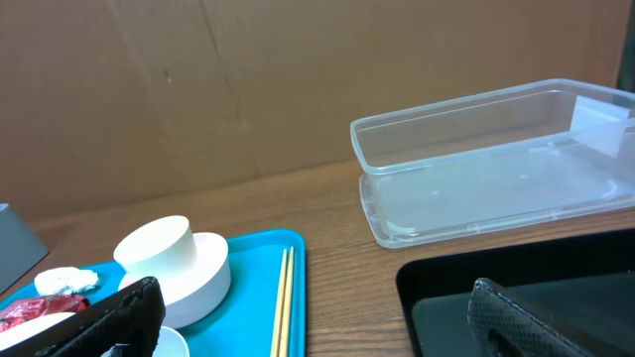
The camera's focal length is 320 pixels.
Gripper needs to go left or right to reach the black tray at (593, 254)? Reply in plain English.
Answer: To line up with the black tray at (593, 254), the gripper must shift right.
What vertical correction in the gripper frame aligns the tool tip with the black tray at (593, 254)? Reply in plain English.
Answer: In gripper coordinates, the vertical correction needed to align with the black tray at (593, 254) is 10.6 centimetres down.
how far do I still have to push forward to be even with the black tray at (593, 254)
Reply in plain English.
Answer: Along the tool axis, the black tray at (593, 254) sits beyond the tool tip by 15.6 centimetres.
